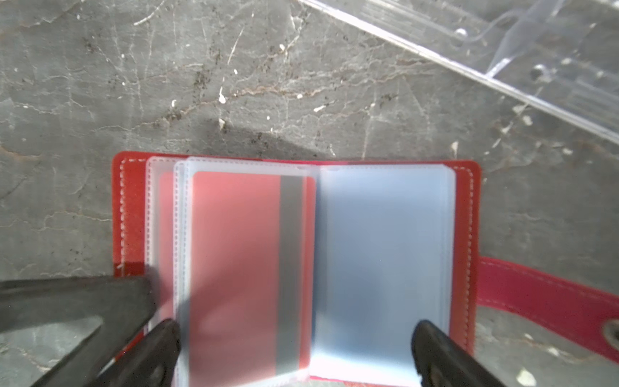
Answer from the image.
shallower of the surface at [79, 368] and the surface at [486, 338]:
the surface at [79, 368]
measured depth of the surface at [13, 168]:
14 cm
the surface at [583, 303] or the surface at [100, 329] farther away:
the surface at [583, 303]
the surface at [506, 256] depth estimate:
12 cm
the surface at [172, 122] depth value:
13 cm
direct distance the surface at [13, 168]–the surface at [486, 338]:
28 cm
point-to-point distance the surface at [583, 303]–the surface at [172, 122]:
21 cm
